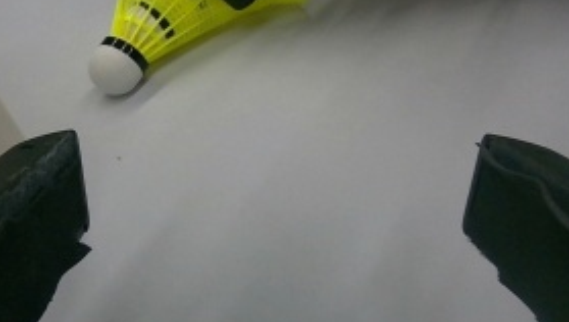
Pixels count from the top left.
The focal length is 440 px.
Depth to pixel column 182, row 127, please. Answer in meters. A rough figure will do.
Roughly 0.21 m.
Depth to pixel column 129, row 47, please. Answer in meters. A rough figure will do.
Roughly 0.23 m.
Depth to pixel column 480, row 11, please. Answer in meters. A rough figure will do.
Roughly 0.25 m.
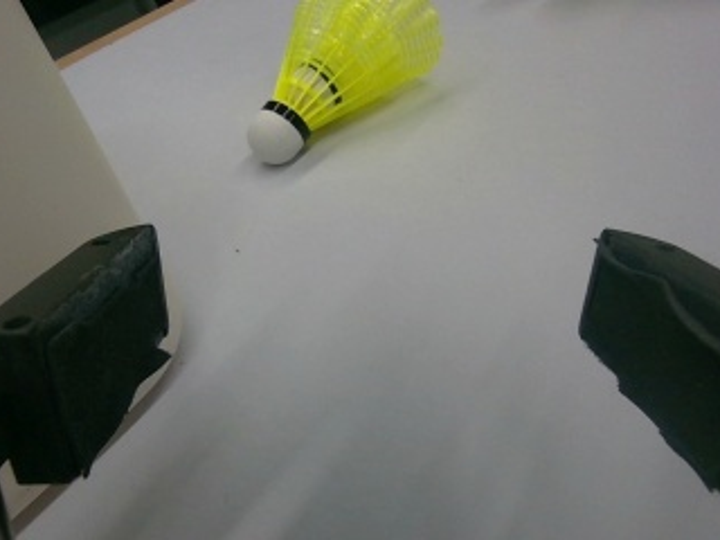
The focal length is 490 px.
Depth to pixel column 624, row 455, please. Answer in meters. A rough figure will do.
Roughly 0.13 m.
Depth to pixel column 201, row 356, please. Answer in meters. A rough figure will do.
Roughly 0.17 m.
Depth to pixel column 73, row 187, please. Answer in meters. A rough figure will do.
Roughly 0.12 m.
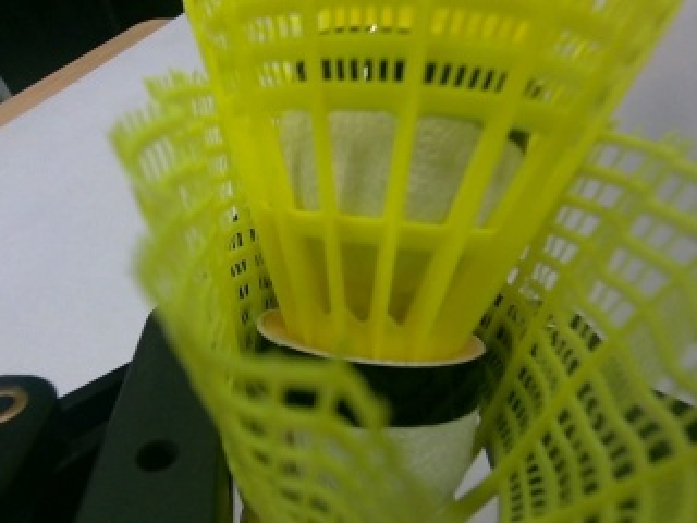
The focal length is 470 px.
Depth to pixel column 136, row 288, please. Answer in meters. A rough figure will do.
Roughly 0.21 m.
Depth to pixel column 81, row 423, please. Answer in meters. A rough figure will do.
Roughly 0.07 m.
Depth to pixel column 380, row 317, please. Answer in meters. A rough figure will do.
Roughly 0.07 m.
